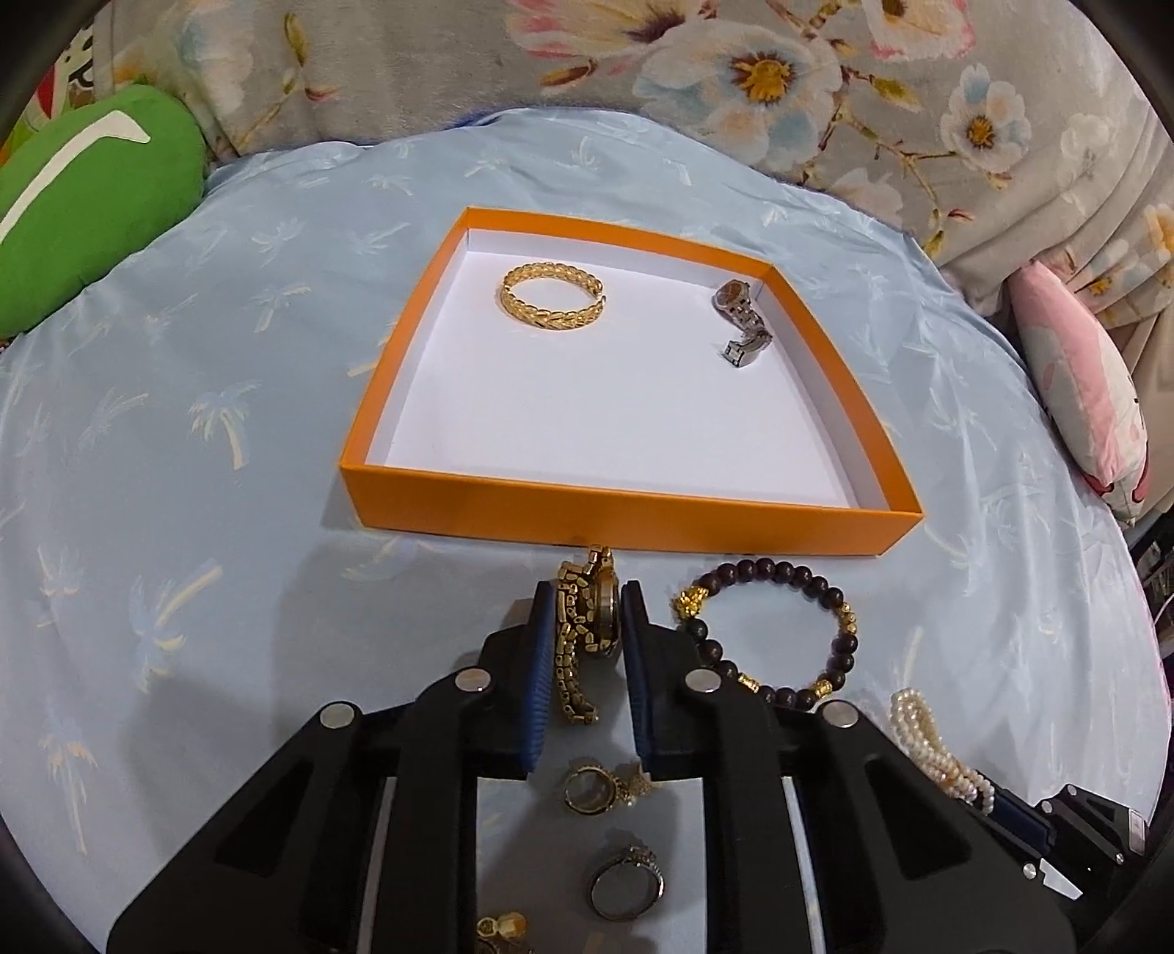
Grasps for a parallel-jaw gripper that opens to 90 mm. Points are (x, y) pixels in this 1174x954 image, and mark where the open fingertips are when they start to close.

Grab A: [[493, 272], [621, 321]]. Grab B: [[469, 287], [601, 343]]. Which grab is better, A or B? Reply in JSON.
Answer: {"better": "A", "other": "slips"}

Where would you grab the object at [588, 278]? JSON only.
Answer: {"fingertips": [[483, 286], [621, 307]]}

